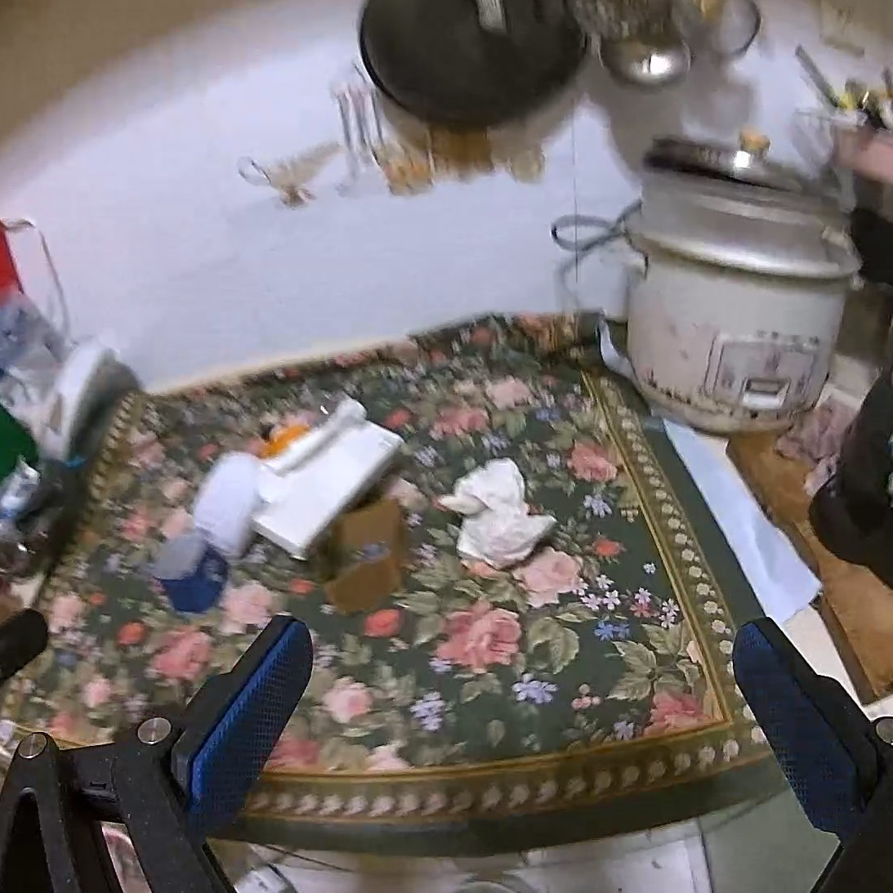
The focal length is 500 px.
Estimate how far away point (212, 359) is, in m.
0.618
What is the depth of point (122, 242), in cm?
46.9
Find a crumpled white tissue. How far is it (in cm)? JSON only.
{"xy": [499, 511], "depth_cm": 38.8}
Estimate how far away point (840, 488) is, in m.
0.372
